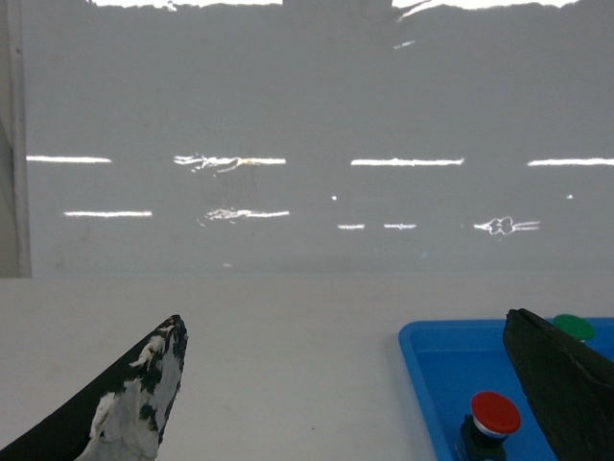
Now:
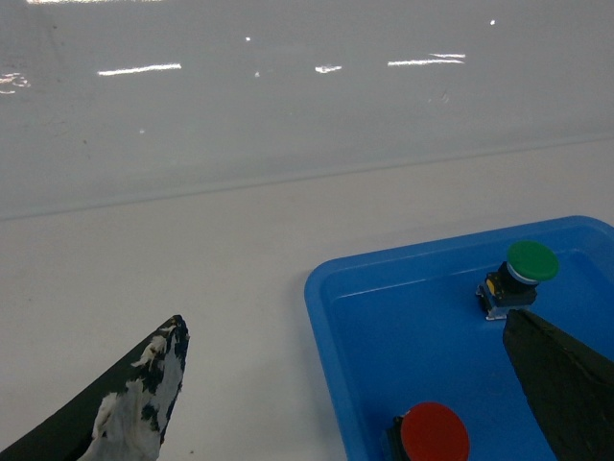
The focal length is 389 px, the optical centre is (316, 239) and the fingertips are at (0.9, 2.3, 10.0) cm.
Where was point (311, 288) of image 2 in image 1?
[403, 335]
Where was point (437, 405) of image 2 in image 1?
[496, 394]
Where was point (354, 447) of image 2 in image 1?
[438, 441]
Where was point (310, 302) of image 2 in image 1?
[403, 342]
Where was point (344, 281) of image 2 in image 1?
[427, 337]
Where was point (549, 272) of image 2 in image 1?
[586, 334]
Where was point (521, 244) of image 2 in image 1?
[563, 315]
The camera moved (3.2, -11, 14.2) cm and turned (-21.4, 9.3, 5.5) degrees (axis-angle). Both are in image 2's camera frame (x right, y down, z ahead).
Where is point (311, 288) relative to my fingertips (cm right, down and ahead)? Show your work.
Match in image 1: (403, 335)
Lens distortion: small
With the camera's turn undone = (403, 335) rotated by (21.4, -9.3, -5.5) degrees = (338, 182)
Parallax in y = 182 - 288 = -106 px
Pixels from centre = 182 - 239 = -57 px
Depth = (focal length * move down - pixels from centre * move ahead) / parallax = (389 * (-11) - (-57) * 14.2) / (-106) = (-4279 - (-809.4)) / (-106) = -3469.6 / (-106) = 32.7 cm
Right of the camera = (x - centre x) * depth / focal length = (311 - 316) * 32.7 / 389 = -0.4 cm
Down from the camera = (y - centre y) * depth / focal length = (288 - 239) * 32.7 / 389 = 4.1 cm
From the fingertips = (right, down, depth) - fingertips = (-0.4, 4.1, 32.7) - (0.9, 2.3, 10.0) = (-1.3, 1.8, 22.7) cm
If I closed now, would that point be between the fingertips? no
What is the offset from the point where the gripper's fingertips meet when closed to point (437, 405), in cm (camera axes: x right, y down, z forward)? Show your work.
Match in image 1: (496, 394)
Lens distortion: small
With the camera's turn undone = (496, 394) rotated by (21.4, -9.3, -5.5) degrees = (421, 224)
Parallax in y = 224 - 405 = -181 px
Pixels from centre = 224 - 239 = -15 px
Depth = (focal length * move down - pixels from centre * move ahead) / parallax = (389 * (-11) - (-15) * 14.2) / (-181) = (-4279 - (-213)) / (-181) = -4066 / (-181) = 22.5 cm
Right of the camera = (x - centre x) * depth / focal length = (437 - 316) * 22.5 / 389 = 7.0 cm
Down from the camera = (y - centre y) * depth / focal length = (405 - 239) * 22.5 / 389 = 9.6 cm
From the fingertips = (right, down, depth) - fingertips = (7.0, 9.6, 22.5) - (0.9, 2.3, 10.0) = (6.1, 7.3, 12.5) cm
If I closed now, would that point be between the fingertips? no
